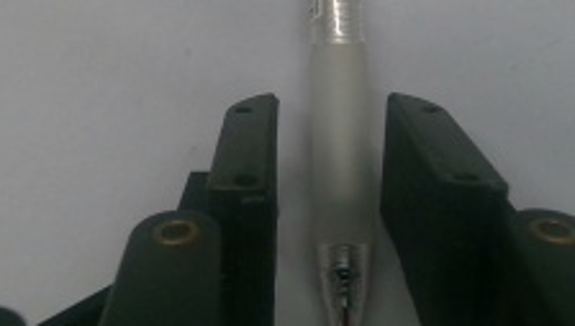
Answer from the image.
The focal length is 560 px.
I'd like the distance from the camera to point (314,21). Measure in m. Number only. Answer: 0.116
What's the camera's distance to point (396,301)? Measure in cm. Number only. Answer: 10.7
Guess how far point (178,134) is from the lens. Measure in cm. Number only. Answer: 11.5
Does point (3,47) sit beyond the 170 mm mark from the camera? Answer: No
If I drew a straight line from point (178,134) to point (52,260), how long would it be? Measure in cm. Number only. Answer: 3.4
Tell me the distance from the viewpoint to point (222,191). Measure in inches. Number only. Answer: 2.7
